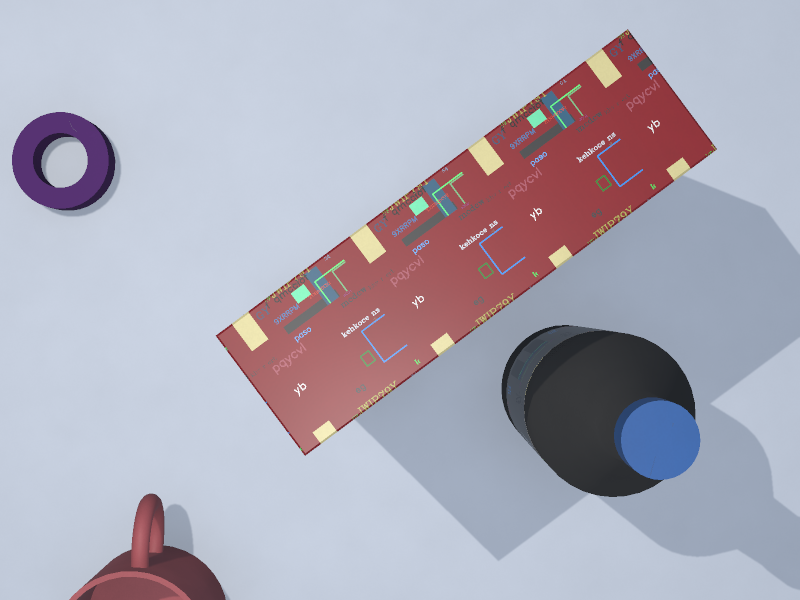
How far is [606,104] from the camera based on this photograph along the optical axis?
53.8cm

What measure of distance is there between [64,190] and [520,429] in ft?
0.98

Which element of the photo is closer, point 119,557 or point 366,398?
point 366,398

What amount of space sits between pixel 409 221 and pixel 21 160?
349 millimetres

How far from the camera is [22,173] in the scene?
801 mm

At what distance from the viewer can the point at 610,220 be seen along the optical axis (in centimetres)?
53.8

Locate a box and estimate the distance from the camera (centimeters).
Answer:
[466, 242], 53.8 centimeters

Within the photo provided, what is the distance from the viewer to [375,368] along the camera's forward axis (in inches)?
21.19

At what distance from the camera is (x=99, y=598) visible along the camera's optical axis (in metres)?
0.82

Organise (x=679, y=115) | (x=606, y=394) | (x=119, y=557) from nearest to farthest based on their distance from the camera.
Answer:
(x=679, y=115) → (x=606, y=394) → (x=119, y=557)

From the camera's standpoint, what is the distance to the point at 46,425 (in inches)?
32.28

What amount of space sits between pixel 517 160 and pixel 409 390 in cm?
30.5

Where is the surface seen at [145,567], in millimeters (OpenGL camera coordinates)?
(-139, -146, -752)

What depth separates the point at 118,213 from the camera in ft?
2.69

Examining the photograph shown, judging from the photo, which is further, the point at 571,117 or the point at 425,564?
the point at 425,564

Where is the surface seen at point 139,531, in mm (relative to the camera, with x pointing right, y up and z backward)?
(-142, -126, -750)

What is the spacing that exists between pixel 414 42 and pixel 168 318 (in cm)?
22.1

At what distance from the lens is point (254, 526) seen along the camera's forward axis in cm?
82.0
